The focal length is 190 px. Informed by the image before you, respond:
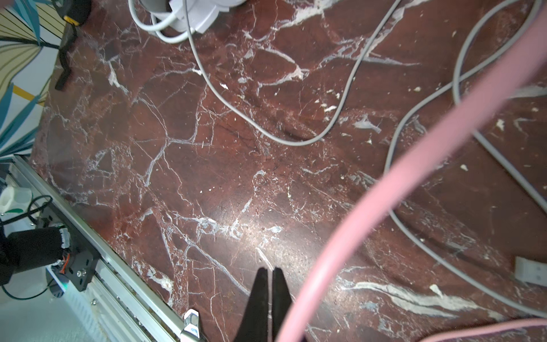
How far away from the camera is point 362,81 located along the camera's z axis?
0.197 metres

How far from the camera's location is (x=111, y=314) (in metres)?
0.308

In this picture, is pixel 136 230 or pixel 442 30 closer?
pixel 442 30

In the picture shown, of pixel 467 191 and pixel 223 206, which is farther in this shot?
pixel 223 206

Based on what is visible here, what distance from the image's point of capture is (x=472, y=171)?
16.1cm

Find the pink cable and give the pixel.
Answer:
(414, 165)

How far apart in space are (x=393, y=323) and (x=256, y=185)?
181 millimetres

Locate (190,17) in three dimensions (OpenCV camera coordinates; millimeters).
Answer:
(-94, -170, 234)

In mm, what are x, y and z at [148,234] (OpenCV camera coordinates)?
(-184, 98, 297)

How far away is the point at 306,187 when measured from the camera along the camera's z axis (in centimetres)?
21.1

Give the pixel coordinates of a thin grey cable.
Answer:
[265,132]

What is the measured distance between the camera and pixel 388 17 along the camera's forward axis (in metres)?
0.190

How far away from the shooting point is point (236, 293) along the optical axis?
0.236 metres

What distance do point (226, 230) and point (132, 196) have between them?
0.186 meters

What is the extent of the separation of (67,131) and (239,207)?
0.430 metres

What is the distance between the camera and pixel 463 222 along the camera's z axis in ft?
0.529

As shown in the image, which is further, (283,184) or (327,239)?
(283,184)

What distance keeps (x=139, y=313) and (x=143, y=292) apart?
3.0 centimetres

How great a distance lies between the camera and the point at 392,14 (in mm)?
190
